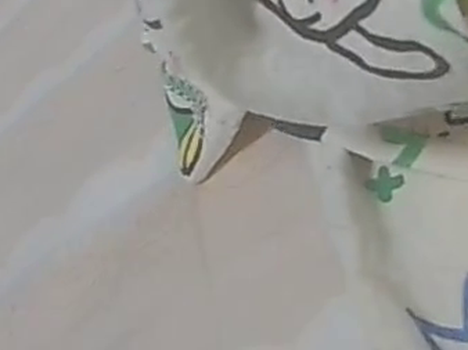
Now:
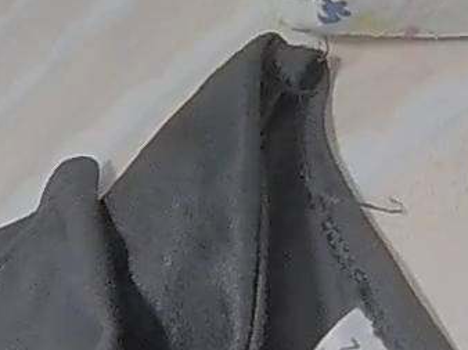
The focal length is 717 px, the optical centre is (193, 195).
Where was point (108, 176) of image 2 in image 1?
out of view
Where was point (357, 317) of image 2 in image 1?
out of view
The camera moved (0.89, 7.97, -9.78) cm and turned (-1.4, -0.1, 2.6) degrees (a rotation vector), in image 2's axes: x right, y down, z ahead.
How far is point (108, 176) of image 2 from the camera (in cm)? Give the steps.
Match in image 1: out of view, so can't triangulate
Depth ≈ 22.9 cm
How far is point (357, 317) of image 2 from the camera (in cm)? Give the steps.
Match in image 1: out of view, so can't triangulate
Depth ≈ 14.3 cm
